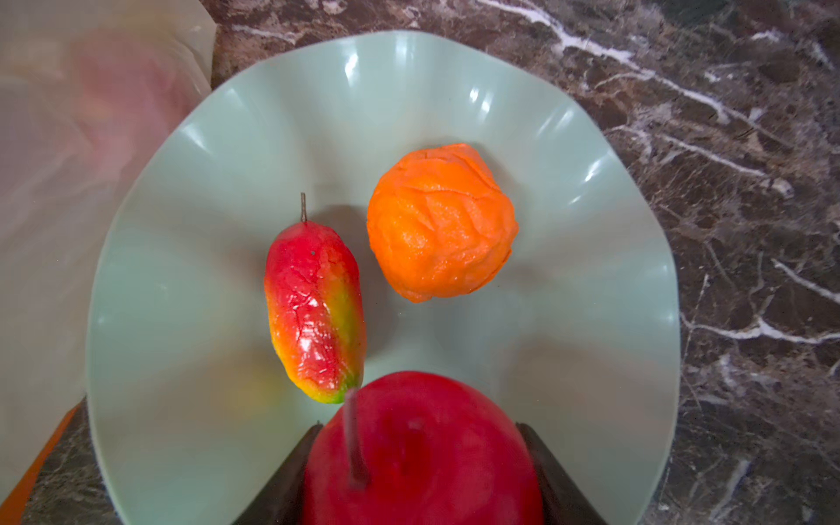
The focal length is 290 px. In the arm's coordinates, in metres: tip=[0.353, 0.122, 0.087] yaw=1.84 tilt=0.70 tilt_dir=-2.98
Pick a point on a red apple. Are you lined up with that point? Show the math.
Red apple: at (423, 436)
Where the gripper would land if it went straight down: (418, 437)
Offset right in the picture ≈ -0.002 m
Offset up in the picture ≈ 0.008 m
Picture right, in the arm's axes = (cos(yaw), sin(yaw)) = (cos(1.84), sin(1.84)) = (-0.266, 0.964)
Picture up, in the arm's axes = (-sin(yaw), cos(yaw)) = (-0.964, -0.266)
Move = offset right * picture right + offset up * picture up = -0.002 * (-0.266, 0.964) + 0.008 * (-0.964, -0.266) = (-0.007, -0.004) m
Target = tip + move = (0.353, 0.122) + (-0.007, -0.004) = (0.346, 0.118) m
Distance to move = sqrt((-0.007)^2 + (-0.004)^2) = 0.008 m
Lined up (within 0.02 m)? 0.008 < 0.02, so yes
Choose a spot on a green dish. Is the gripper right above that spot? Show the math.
Green dish: at (182, 273)
Where the gripper would land if it went straight down: (418, 437)
Offset right in the picture ≈ -0.096 m
Offset up in the picture ≈ 0.052 m
Picture right, in the arm's axes = (cos(yaw), sin(yaw)) = (cos(1.84), sin(1.84)) = (-0.266, 0.964)
Picture up, in the arm's axes = (-sin(yaw), cos(yaw)) = (-0.964, -0.266)
Move = offset right * picture right + offset up * picture up = -0.096 * (-0.266, 0.964) + 0.052 * (-0.964, -0.266) = (-0.025, -0.106) m
Target = tip + move = (0.353, 0.122) + (-0.025, -0.106) = (0.328, 0.016) m
Distance to move = sqrt((-0.025)^2 + (-0.106)^2) = 0.109 m
Lined up (within 0.02 m)? 0.109 >= 0.02, so no
